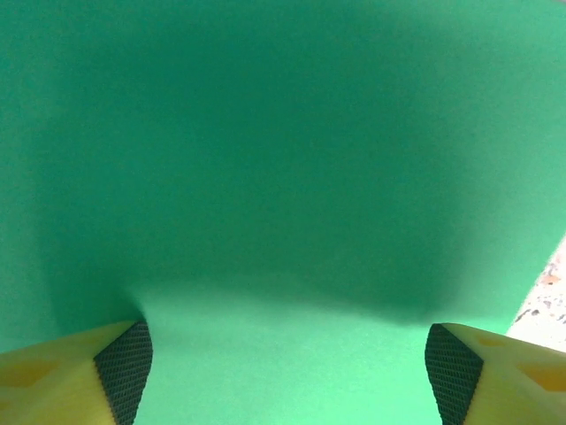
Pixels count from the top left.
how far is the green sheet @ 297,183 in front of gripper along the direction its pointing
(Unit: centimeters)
The green sheet @ 297,183 is 0.8 cm ahead.
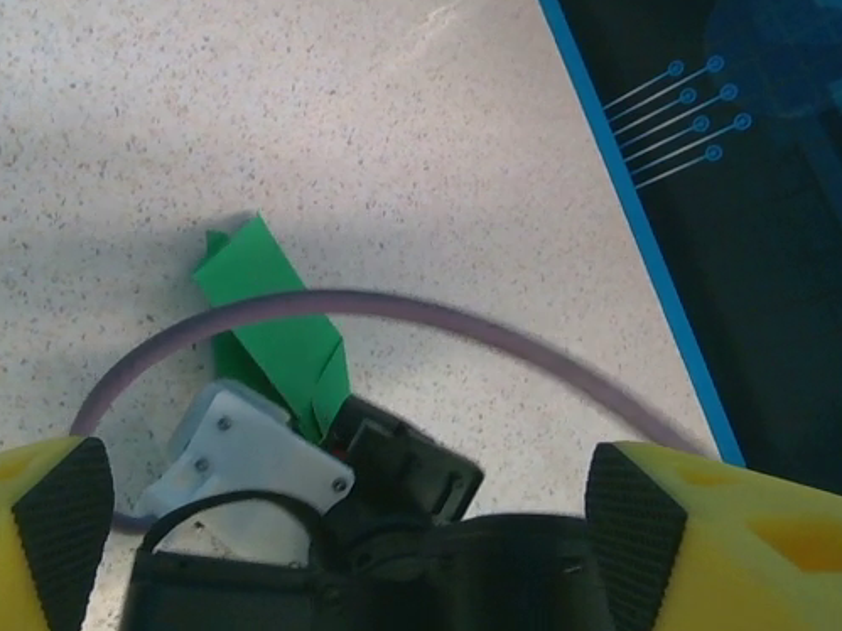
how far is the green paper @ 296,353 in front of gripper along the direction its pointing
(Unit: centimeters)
The green paper @ 296,353 is 24.3 cm ahead.
